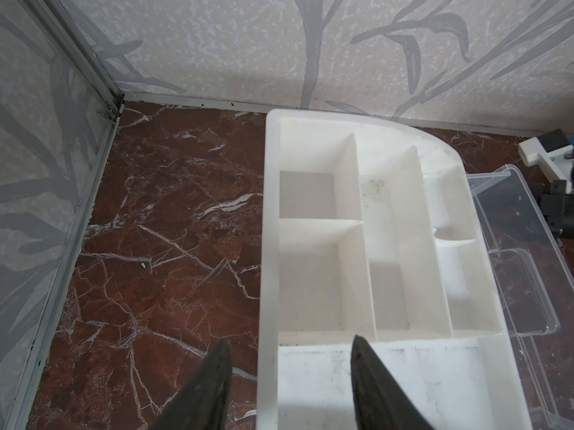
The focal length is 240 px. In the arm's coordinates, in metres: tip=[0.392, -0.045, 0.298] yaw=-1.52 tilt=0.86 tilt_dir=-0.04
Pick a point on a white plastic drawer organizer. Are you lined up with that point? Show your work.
White plastic drawer organizer: pixel (376, 264)
Spot straight below the gripper: (285, 344)
Offset right in the picture ≈ 0.076 m
Offset up in the picture ≈ 0.047 m
Picture right, in the arm's axes = (cos(yaw), sin(yaw)) = (cos(-1.52), sin(-1.52)) = (0.051, -0.999)
Picture up, in the arm's axes = (-sin(yaw), cos(yaw)) = (0.999, 0.051)
Move = offset right × picture right + offset up × picture up = 0.076 × (0.051, -0.999) + 0.047 × (0.999, 0.051) = (0.051, -0.074) m
New position = tip + move = (0.392, -0.045) + (0.051, -0.074) = (0.443, -0.119) m
Length of the move = √(0.051² + (-0.074)²) = 0.090 m
Lined up (within 0.02 m)? 0.090 ≥ 0.02, so no
